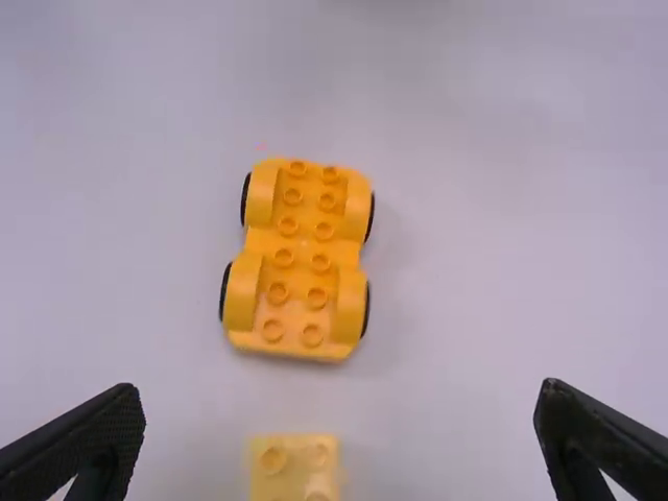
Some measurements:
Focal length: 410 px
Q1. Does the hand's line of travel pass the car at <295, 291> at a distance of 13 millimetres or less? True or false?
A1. False

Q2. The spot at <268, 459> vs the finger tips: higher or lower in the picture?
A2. Lower

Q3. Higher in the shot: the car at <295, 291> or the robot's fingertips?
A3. The car at <295, 291>

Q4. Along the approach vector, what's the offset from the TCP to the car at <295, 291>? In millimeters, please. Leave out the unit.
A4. 80

